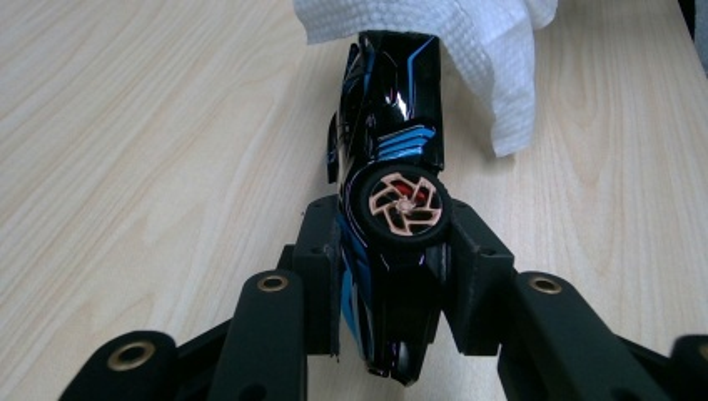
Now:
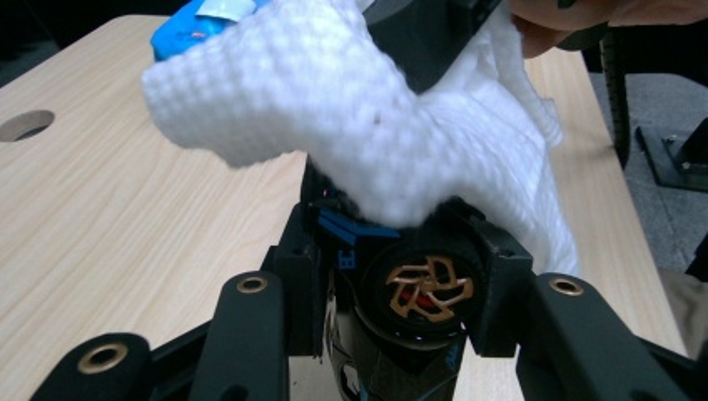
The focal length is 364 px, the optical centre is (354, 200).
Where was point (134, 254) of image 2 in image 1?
[117, 91]
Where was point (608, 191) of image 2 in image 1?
[671, 44]
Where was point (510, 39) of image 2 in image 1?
out of view
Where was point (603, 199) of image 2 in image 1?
[664, 51]
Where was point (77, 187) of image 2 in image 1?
[48, 26]
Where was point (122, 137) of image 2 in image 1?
out of view
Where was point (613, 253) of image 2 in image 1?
[674, 103]
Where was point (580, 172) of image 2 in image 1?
[637, 26]
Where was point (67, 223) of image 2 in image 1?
[38, 60]
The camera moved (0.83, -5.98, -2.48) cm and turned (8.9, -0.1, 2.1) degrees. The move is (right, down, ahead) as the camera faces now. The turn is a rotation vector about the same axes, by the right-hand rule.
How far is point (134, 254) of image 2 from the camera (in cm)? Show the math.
In image 1: (117, 91)
Lens distortion: small
Corrected for the turn = (117, 91) rotated by (-8.9, 0.1, -2.1) degrees = (123, 159)
Disparity in y = 159 - 254 = -95 px
Pixels from centre = 159 - 200 = -41 px
Depth = (focal length * move down - pixels from centre * move ahead) / disparity = (364 * (-5.98) - (-41) * (-2.48)) / (-95) = (-2176.72 - 101.68) / (-95) = -2278.4 / (-95) = 24.0 cm
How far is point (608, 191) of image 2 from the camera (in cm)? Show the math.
In image 1: (671, 44)
Lens distortion: small
Corrected for the turn = (671, 44) rotated by (-8.9, 0.1, -2.1) degrees = (650, 96)
Disparity in y = 96 - 191 = -95 px
Pixels from centre = 96 - 200 = -104 px
Depth = (focal length * move down - pixels from centre * move ahead) / disparity = (364 * (-5.98) - (-104) * (-2.48)) / (-95) = (-2176.72 - 257.92) / (-95) = -2434.64 / (-95) = 25.6 cm
